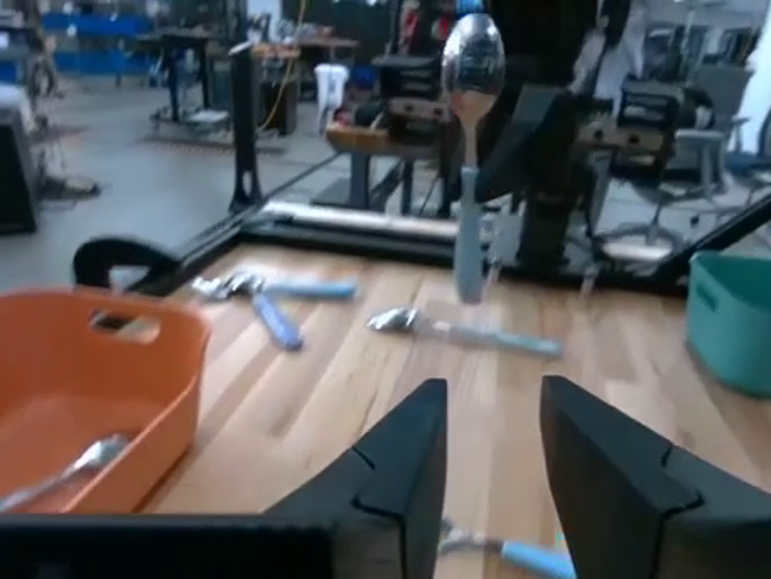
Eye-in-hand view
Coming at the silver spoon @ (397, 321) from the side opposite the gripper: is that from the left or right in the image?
Left.

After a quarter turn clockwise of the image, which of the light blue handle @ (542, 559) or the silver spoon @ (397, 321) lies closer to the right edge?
The silver spoon.

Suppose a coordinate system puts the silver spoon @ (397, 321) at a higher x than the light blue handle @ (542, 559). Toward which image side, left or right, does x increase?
Left.

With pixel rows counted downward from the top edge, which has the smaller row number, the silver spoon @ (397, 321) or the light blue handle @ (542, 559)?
The silver spoon.

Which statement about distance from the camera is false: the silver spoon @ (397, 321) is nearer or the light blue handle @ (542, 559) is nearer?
The silver spoon is nearer.

